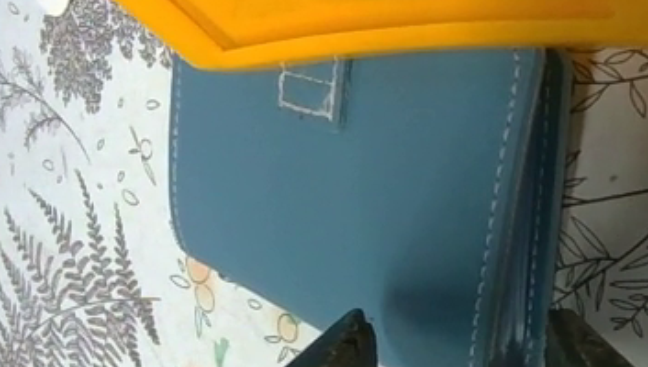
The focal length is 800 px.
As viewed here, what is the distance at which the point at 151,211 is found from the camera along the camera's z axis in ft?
0.863

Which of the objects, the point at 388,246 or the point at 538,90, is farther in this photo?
the point at 388,246

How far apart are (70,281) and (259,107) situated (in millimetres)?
168

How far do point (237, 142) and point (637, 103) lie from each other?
0.091 meters

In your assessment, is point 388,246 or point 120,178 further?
point 120,178

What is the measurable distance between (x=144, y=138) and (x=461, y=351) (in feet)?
0.494

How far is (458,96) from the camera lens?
0.444ft

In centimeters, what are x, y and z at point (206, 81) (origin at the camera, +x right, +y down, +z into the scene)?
(-2.6, -2.3, 19.1)

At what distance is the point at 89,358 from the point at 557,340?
0.229 meters

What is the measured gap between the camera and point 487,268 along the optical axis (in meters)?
0.134

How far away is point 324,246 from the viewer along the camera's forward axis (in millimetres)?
167

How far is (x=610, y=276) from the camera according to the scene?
139 mm

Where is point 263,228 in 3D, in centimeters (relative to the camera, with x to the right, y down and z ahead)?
(-1.3, 1.0, 18.3)

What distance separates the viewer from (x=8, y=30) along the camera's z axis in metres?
0.327

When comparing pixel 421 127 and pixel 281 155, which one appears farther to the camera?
pixel 281 155

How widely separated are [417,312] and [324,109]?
44 mm

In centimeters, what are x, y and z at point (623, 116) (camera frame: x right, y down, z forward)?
(5.3, -1.2, 13.4)

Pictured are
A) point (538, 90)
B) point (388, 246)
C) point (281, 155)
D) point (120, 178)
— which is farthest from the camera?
point (120, 178)

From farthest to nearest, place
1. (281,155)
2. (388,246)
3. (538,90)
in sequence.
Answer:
1. (281,155)
2. (388,246)
3. (538,90)

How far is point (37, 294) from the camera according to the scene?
341 mm

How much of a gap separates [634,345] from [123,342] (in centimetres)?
19.9

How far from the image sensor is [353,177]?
0.517 feet

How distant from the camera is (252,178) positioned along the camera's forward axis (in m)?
0.183
